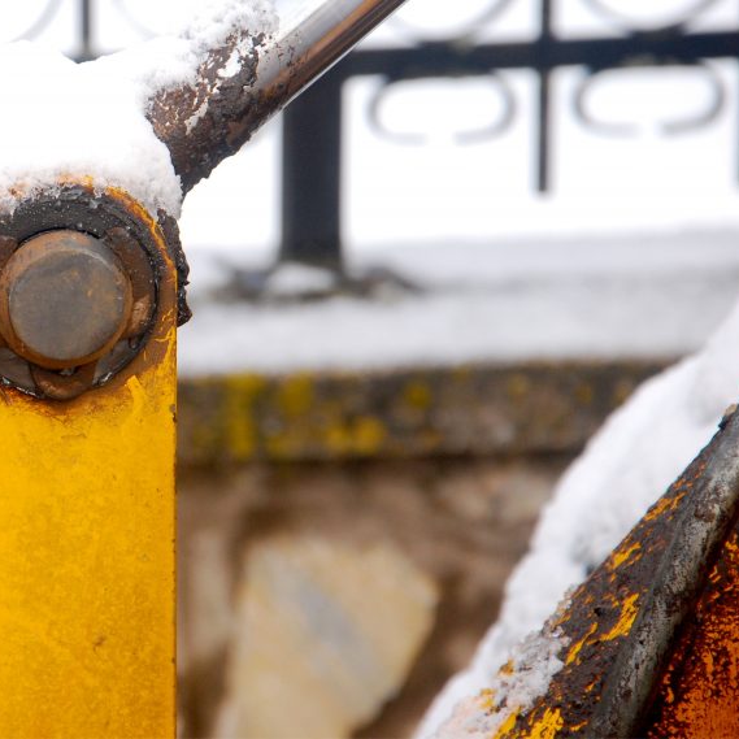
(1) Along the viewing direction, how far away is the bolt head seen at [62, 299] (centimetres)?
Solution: It's roughly 70.7 centimetres from the lens.
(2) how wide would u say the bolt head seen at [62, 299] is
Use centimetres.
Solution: I'd put it at 5.0 centimetres.
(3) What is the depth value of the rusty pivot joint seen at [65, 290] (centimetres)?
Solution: 70.7 centimetres, roughly.
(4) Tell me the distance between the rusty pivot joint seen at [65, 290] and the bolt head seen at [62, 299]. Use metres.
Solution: Approximately 0.003 metres.
